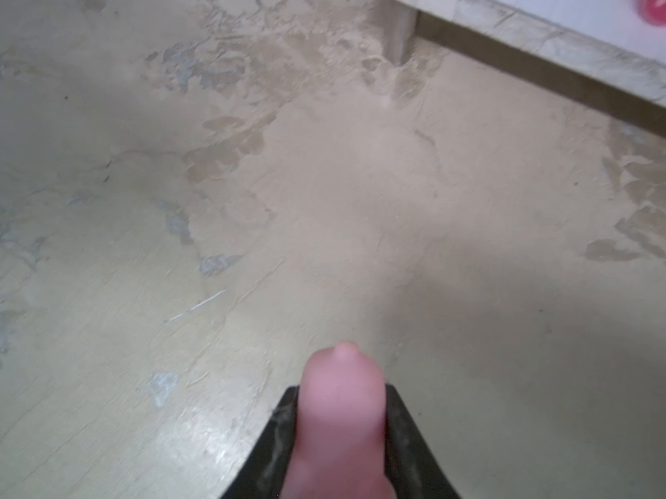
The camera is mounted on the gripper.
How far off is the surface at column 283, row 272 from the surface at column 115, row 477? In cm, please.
13.4
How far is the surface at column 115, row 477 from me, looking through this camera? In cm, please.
15.5
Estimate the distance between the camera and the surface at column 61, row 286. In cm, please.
18.2
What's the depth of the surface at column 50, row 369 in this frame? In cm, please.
17.0
